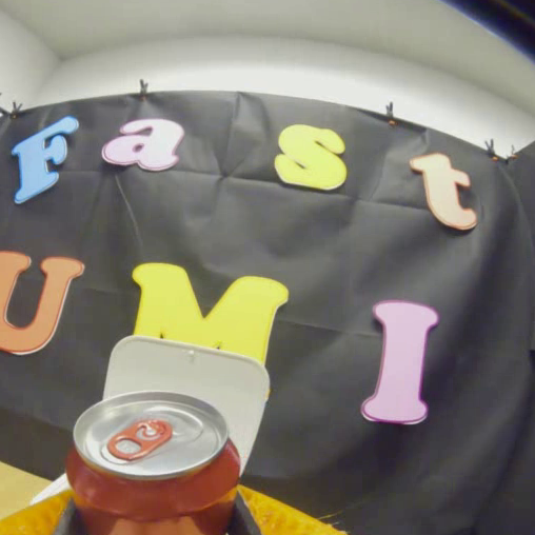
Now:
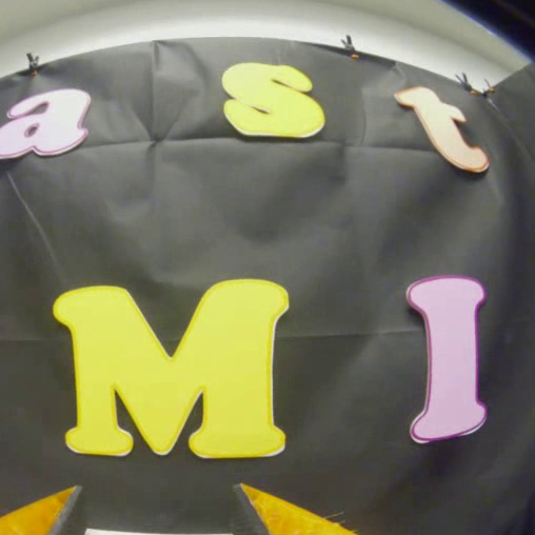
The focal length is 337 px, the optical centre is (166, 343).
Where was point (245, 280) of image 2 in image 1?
[263, 278]
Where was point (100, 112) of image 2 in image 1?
[189, 145]
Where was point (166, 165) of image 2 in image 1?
[227, 195]
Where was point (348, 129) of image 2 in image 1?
[362, 186]
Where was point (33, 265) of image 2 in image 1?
[123, 241]
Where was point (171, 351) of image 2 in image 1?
[205, 314]
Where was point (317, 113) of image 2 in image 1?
[341, 172]
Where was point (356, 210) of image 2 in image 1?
[351, 245]
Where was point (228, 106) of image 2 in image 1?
[278, 159]
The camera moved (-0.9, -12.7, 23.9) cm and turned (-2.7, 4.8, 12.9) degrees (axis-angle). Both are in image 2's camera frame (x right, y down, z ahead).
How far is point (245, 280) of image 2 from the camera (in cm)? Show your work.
Match in image 1: (263, 278)
Lens distortion: too large to triangulate
Depth by eye ≈ 48.4 cm
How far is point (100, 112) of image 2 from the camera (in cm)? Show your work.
Match in image 1: (189, 145)
Lens distortion: too large to triangulate
Depth by eye ≈ 51.6 cm
